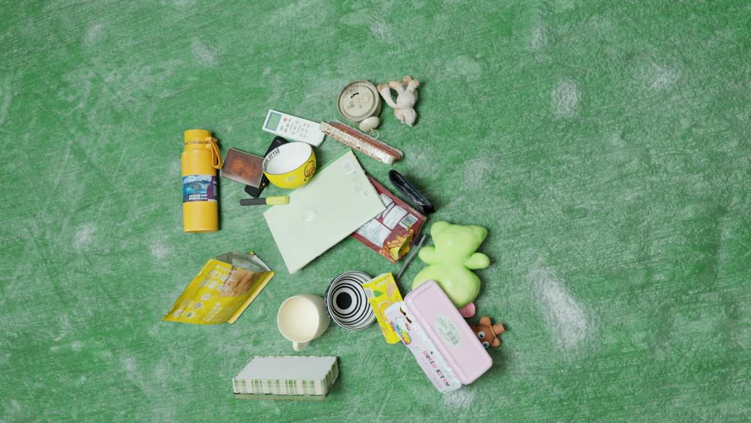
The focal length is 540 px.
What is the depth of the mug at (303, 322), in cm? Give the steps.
Endpoints: (280, 332), (323, 299)
Real span ≈ 11.5 cm
Span in pixels = √((323 − 280)² + (332 − 299)²) = 54 px
Distance = focal length × real span ÷ span in pixels = 540 × 11.5 ÷ 54 = 115.0 cm
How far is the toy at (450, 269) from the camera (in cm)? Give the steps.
Endpoints: (484, 227), (455, 307)
Real span ≈ 17.0 cm
Span in pixels = √((484 − 455)² + (307 − 227)²) = 85 px
Distance = focal length × real span ÷ span in pixels = 540 × 17.0 ÷ 85 = 108.0 cm
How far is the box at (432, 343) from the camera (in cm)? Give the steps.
Endpoints: (407, 294), (471, 382)
Real span ≈ 20.7 cm
Span in pixels = √((471 − 407)² + (382 − 294)²) = 109 px
Distance = focal length × real span ÷ span in pixels = 540 × 20.7 ÷ 109 = 102.6 cm
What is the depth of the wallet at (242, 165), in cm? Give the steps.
Endpoints: (222, 167), (266, 181)
Real span ≈ 10.5 cm
Span in pixels = √((266 − 222)² + (181 − 167)²) = 46 px
Distance = focal length × real span ÷ span in pixels = 540 × 10.5 ÷ 46 = 123.3 cm
